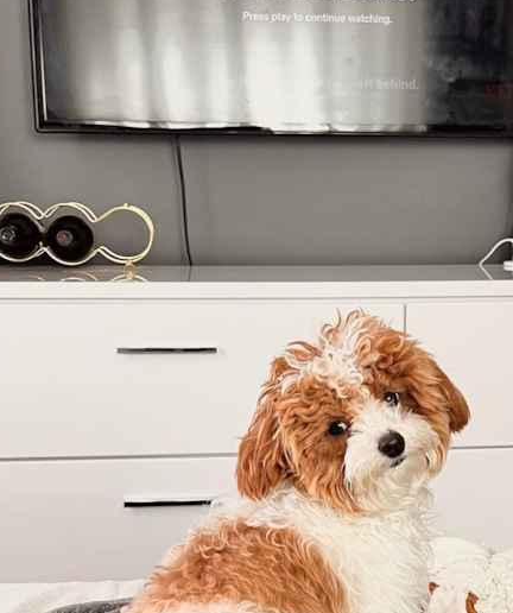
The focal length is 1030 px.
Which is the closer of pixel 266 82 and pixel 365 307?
pixel 365 307

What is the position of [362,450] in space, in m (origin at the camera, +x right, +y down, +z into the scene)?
(0.10, 0.14, 0.99)

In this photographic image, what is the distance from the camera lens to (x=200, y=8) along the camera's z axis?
8.60ft

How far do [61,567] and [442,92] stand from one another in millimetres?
1494

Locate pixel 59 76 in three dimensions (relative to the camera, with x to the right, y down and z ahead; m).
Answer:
(-0.48, -0.56, 2.64)

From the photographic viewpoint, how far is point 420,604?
1.13 m

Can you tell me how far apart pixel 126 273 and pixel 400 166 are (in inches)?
33.2

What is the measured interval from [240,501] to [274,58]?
175cm

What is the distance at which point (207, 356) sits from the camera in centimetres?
220

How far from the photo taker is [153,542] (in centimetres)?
226

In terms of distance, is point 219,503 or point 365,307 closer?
point 219,503

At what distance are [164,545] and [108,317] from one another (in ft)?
1.68

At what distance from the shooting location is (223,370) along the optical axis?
2.21 metres

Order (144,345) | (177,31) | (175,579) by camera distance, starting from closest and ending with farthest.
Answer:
(175,579)
(144,345)
(177,31)

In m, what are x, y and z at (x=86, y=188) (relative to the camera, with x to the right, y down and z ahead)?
(-0.44, -0.30, 2.75)

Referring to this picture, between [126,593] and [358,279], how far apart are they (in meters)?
0.96

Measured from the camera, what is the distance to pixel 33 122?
2729mm

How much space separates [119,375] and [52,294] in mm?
217

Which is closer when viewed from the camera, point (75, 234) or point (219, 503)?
point (219, 503)

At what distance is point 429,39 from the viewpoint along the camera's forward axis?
105 inches

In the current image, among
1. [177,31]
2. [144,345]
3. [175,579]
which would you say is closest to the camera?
[175,579]

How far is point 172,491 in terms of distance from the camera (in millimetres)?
2248

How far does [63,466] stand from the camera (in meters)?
2.24
